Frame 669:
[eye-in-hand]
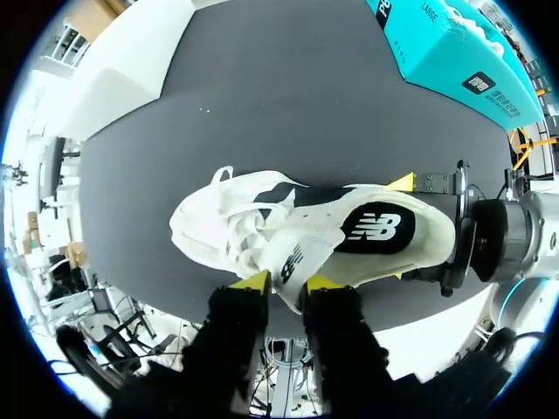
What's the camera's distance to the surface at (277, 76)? About 0.210 m
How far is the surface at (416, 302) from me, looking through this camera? About 0.214 m
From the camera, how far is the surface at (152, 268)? About 0.253 m
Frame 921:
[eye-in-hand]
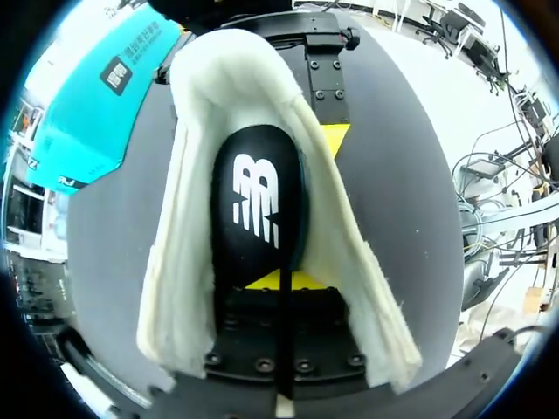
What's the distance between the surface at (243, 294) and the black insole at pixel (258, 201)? About 0.048 m
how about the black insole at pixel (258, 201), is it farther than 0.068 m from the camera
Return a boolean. True
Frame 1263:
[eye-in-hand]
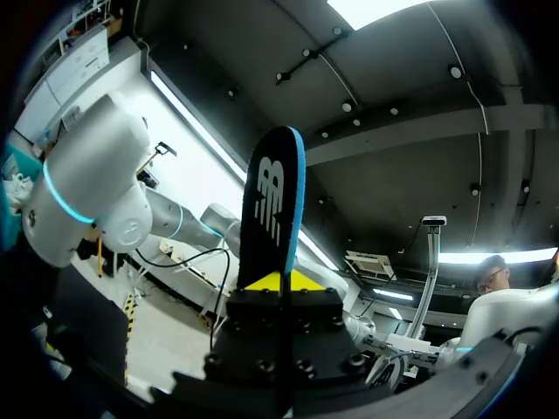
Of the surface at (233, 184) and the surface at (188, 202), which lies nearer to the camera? The surface at (188, 202)
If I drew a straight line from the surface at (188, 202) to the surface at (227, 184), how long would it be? About 0.793 m
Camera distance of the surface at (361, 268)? About 4.068 m
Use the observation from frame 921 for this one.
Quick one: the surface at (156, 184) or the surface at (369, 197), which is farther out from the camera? The surface at (156, 184)
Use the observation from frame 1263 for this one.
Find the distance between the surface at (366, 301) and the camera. About 5.627 m
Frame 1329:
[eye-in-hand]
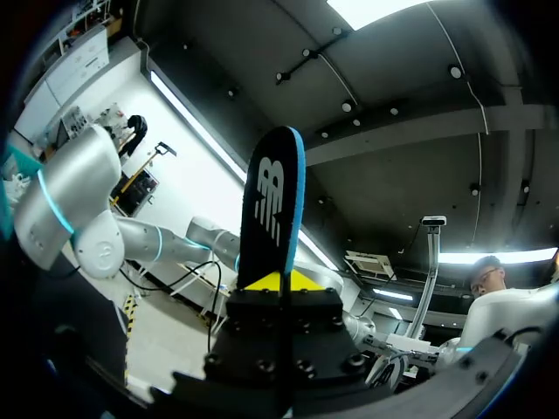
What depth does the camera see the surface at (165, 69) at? About 2.156 m
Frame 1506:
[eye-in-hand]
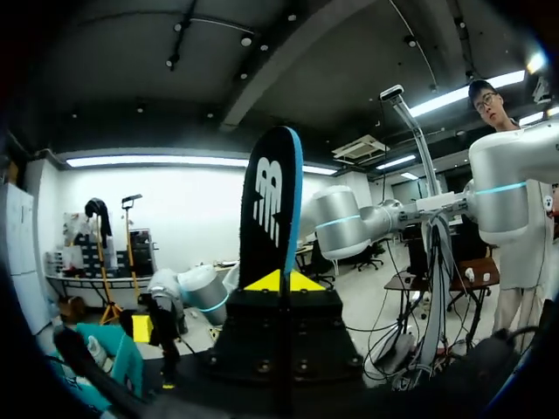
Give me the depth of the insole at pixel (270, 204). About 0.144 m
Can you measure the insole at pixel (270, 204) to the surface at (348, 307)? About 2.537 m
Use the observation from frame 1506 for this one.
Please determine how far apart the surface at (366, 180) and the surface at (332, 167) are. About 1.838 m
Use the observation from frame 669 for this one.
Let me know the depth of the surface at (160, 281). About 0.254 m
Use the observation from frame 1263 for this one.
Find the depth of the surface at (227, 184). About 3.217 m
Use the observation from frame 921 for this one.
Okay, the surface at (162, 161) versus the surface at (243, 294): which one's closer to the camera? The surface at (243, 294)
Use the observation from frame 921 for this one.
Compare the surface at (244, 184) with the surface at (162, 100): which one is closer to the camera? The surface at (244, 184)
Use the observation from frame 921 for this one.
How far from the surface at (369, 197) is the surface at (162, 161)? About 0.213 m
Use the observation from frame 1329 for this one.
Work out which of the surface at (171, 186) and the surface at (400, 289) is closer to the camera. The surface at (171, 186)
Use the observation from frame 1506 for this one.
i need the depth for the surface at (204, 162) About 2.868 m
